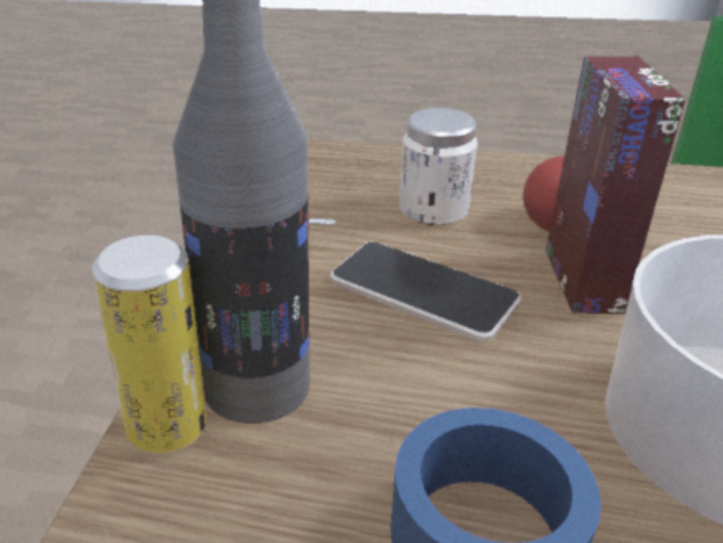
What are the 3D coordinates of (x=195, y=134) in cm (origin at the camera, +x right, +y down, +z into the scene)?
(-8.8, -7.2, 37.4)

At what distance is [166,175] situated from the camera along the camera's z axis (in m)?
2.74

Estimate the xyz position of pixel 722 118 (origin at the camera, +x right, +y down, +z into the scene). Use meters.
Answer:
(1.018, -0.441, 2.183)

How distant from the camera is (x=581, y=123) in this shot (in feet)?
1.86

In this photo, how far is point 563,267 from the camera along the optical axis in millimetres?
610

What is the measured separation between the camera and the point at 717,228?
2.317 ft

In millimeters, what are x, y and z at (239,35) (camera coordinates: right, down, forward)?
(-62, -119, 356)

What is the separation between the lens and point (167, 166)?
2807mm

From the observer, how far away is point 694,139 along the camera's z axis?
2.23 m

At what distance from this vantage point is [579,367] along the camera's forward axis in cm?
53.7

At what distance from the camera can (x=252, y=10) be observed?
1.163 feet

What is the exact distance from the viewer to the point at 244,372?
0.45 metres

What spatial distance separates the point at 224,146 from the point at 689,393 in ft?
0.92
